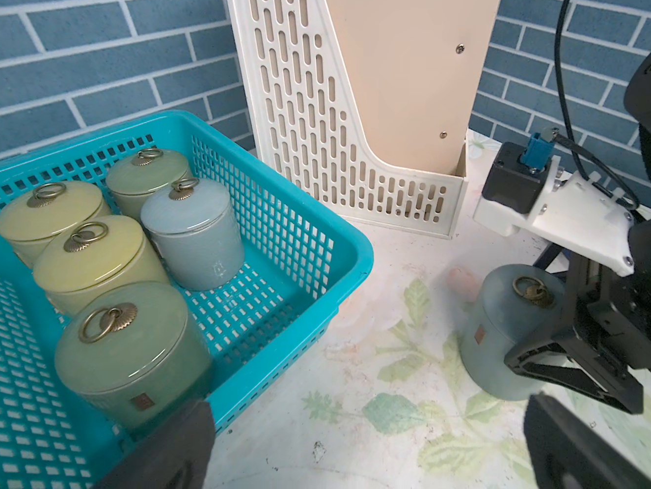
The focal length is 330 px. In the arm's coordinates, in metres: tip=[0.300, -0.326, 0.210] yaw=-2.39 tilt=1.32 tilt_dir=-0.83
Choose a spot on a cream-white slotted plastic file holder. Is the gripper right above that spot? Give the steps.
Cream-white slotted plastic file holder: at (306, 103)
Going straight down, the gripper lands: below the picture
Offset right in the picture ≈ -0.066 m
Offset up in the picture ≈ 0.300 m
Picture right, in the arm's axes = (cos(yaw), sin(yaw)) = (cos(-2.39), sin(-2.39)) = (-0.731, -0.683)
Picture up, in the arm's axes = (-sin(yaw), cos(yaw)) = (0.683, -0.731)
Move = offset right × picture right + offset up × picture up = -0.066 × (-0.731, -0.683) + 0.300 × (0.683, -0.731) = (0.253, -0.174) m
Goal = tip + move = (0.300, -0.326) + (0.253, -0.174) = (0.553, -0.500) m
Distance to move = √(0.253² + (-0.174)²) = 0.307 m
Lined up (within 0.02 m)? 0.307 ≥ 0.02, so no
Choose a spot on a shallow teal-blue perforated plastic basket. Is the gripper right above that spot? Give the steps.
Shallow teal-blue perforated plastic basket: at (265, 205)
Going straight down, the gripper lands: below the picture
Offset right in the picture ≈ -0.102 m
Offset up in the picture ≈ 0.226 m
Picture right, in the arm's axes = (cos(yaw), sin(yaw)) = (cos(-2.39), sin(-2.39)) = (-0.731, -0.683)
Picture up, in the arm's axes = (-sin(yaw), cos(yaw)) = (0.683, -0.731)
Move = offset right × picture right + offset up × picture up = -0.102 × (-0.731, -0.683) + 0.226 × (0.683, -0.731) = (0.229, -0.096) m
Goal = tip + move = (0.300, -0.326) + (0.229, -0.096) = (0.529, -0.422) m
Distance to move = √(0.229² + (-0.096)²) = 0.248 m
Lined up (within 0.02 m)? 0.248 ≥ 0.02, so no
